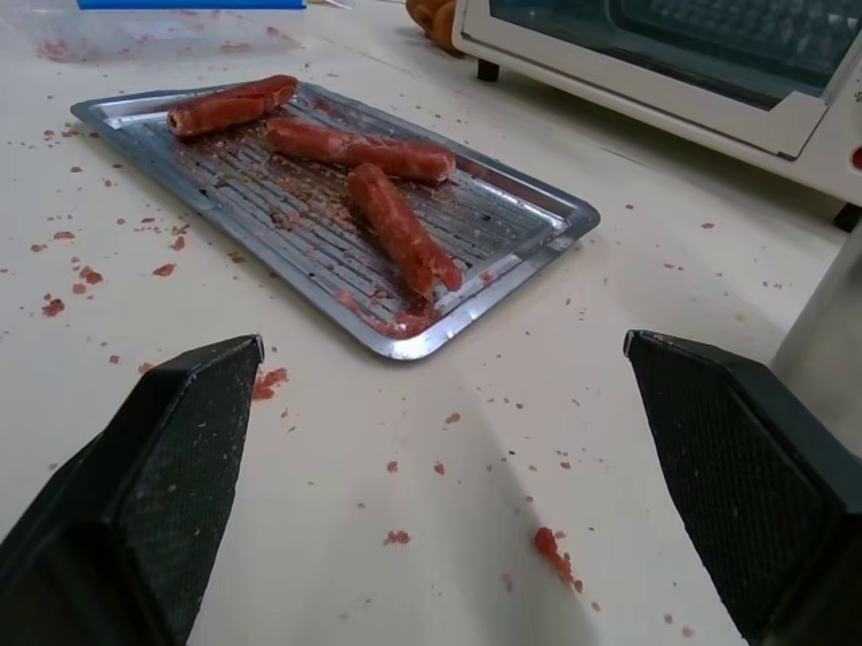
- For my lab report, what is the width of the reddish-brown sausage at [240, 104]? Tell me briefly.
- 17 mm
- I want to know how far the shiny ridged metal tray at [504, 222] is from the camera. Answer in a sentence.
- Its depth is about 257 mm.
- Let me check the distance from the shiny ridged metal tray at [504, 222] to the reddish-brown sausage at [240, 104]. Answer in a sentence.
- It's about 156 mm.
